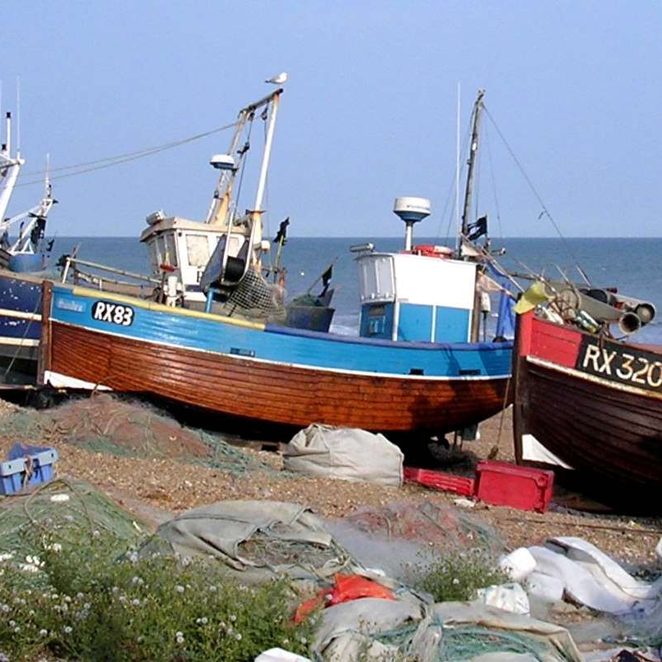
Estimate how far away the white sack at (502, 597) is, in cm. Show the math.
Edge pixels: (476, 591), (530, 604)
True size ≈ 27.3 cm
Size in pixels = √((530 - 476)² + (604 - 591)²) = 56 px
Focal length ≈ 1280 px
Distance from the camera = focal length × true size / size in pixels = 1280 × 27.3 / 56 = 624.0 cm
